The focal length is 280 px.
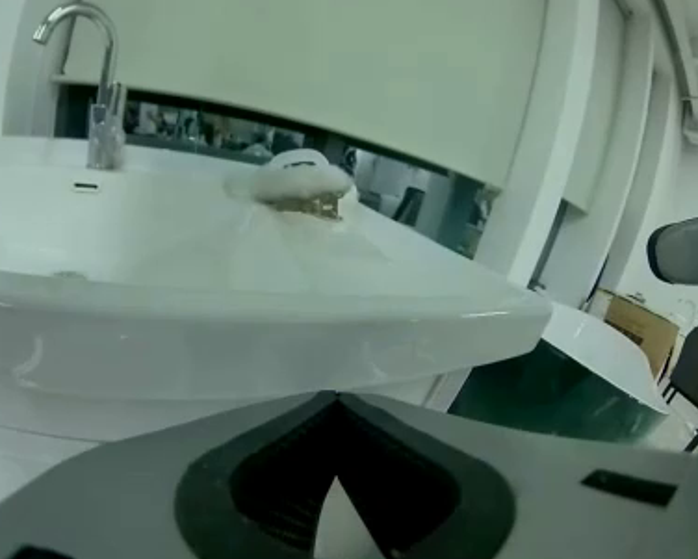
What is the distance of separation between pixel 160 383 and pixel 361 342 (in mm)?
105

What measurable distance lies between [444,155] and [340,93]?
432 millimetres

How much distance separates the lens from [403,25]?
2.069ft

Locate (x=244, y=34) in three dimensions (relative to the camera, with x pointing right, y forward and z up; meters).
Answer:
(-0.249, 0.503, 0.593)

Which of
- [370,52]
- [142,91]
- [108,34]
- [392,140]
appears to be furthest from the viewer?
[392,140]

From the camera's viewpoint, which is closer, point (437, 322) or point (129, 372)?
point (129, 372)

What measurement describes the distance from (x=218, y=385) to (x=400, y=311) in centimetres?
10.4

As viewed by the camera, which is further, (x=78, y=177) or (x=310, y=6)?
(x=310, y=6)

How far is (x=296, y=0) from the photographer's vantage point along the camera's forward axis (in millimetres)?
502

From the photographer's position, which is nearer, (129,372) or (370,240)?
(129,372)

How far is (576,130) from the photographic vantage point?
0.92 m

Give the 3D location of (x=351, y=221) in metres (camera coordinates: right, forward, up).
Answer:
(0.005, 0.467, 0.098)

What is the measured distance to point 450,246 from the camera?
155.3 cm

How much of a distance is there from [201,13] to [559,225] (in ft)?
7.50

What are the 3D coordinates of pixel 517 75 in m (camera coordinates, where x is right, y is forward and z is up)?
(0.689, 0.863, 0.801)

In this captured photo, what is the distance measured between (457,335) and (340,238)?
236 mm

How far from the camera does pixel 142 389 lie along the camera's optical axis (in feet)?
0.38

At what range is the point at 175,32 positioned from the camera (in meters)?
0.44

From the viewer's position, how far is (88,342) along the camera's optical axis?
0.326ft

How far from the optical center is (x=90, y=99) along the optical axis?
51.1 centimetres

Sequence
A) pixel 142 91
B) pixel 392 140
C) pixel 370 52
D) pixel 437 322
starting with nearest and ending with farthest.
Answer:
pixel 437 322
pixel 142 91
pixel 370 52
pixel 392 140

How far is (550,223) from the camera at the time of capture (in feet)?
3.58

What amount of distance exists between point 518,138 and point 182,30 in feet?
4.12
